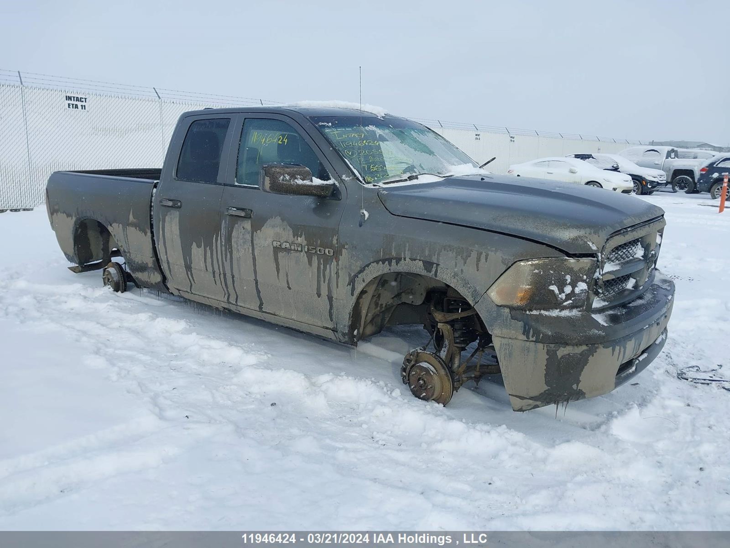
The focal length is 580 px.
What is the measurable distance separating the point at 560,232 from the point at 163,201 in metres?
3.31

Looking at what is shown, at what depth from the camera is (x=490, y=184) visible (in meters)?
3.71

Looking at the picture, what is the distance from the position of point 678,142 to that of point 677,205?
43.1 m

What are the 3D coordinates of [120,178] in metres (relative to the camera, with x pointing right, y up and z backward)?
(-2.31, 0.90, -5.46)

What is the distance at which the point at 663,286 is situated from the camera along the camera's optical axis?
3721 millimetres

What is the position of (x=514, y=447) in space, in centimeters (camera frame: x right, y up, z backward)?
(82, -95, -319)

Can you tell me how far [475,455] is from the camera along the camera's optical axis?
312 cm

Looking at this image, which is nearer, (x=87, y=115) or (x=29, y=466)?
(x=29, y=466)

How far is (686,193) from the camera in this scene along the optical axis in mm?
20438

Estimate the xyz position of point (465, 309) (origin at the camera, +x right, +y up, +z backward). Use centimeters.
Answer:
(63, -22, -365)

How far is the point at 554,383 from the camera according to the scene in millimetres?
2990

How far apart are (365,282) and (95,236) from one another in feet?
12.8

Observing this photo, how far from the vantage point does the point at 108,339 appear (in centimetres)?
459

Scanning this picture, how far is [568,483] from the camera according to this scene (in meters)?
2.85

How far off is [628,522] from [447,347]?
1.38 m

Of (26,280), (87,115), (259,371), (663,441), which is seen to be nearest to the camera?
(663,441)

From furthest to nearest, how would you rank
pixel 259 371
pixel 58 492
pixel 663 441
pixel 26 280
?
1. pixel 26 280
2. pixel 259 371
3. pixel 663 441
4. pixel 58 492

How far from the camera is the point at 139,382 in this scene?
382cm

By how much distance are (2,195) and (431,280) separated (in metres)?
14.4

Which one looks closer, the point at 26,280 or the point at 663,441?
the point at 663,441

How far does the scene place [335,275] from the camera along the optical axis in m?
3.75

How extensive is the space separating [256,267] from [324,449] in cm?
158

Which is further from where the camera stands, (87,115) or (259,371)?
(87,115)
